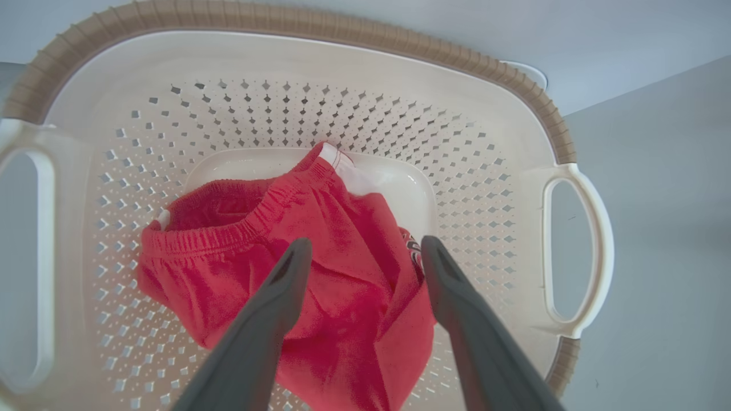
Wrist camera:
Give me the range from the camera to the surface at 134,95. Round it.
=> Somewhere near 0.15 m.
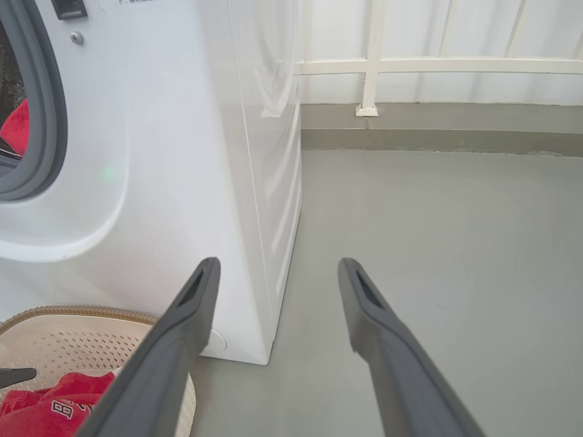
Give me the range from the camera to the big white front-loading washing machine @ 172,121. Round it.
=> Somewhere near 0.19 m.
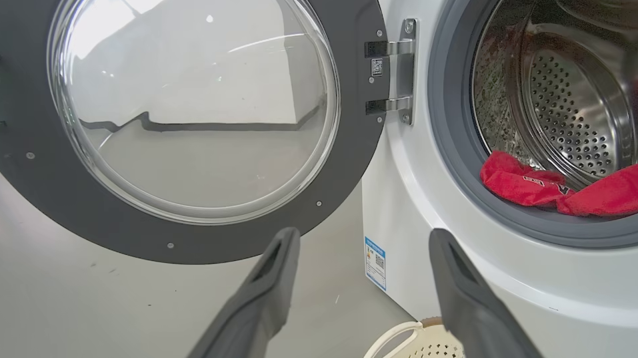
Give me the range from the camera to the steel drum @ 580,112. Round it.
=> Somewhere near 0.55 m.
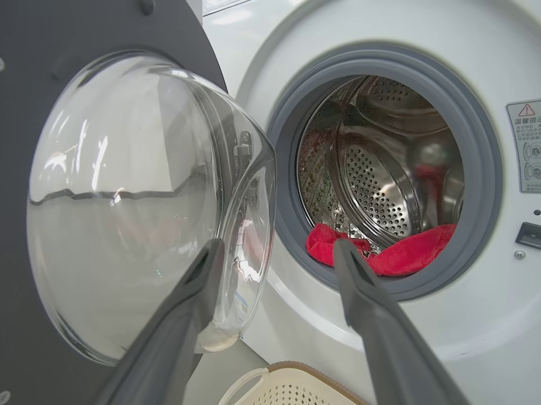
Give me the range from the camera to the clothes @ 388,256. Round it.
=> Somewhere near 0.40 m.
